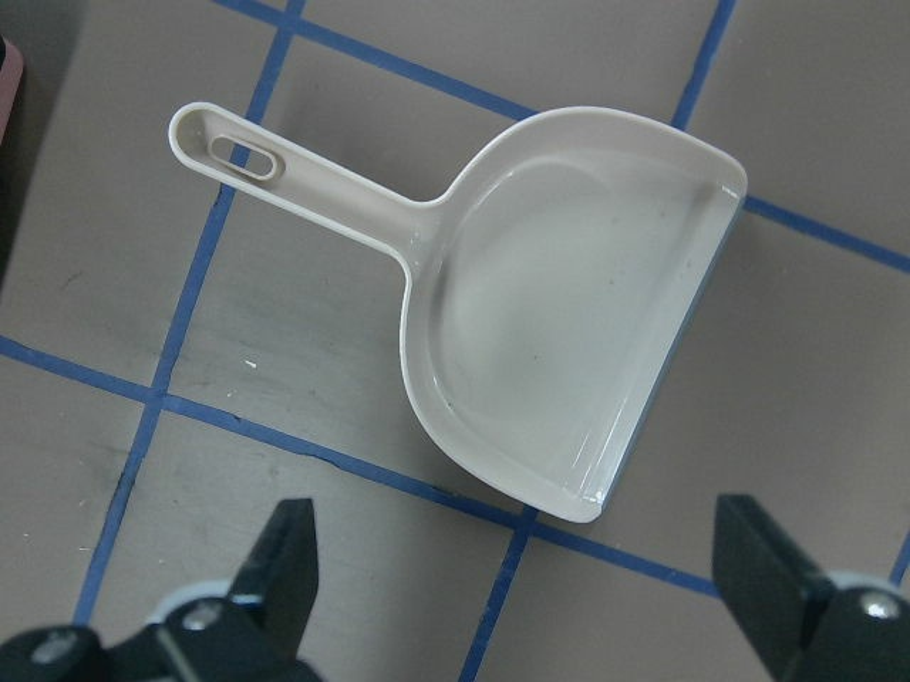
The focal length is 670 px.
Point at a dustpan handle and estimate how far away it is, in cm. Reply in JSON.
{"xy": [282, 174], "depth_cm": 32.4}
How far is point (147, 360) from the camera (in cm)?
40.0
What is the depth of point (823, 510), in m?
0.421
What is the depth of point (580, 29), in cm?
39.5
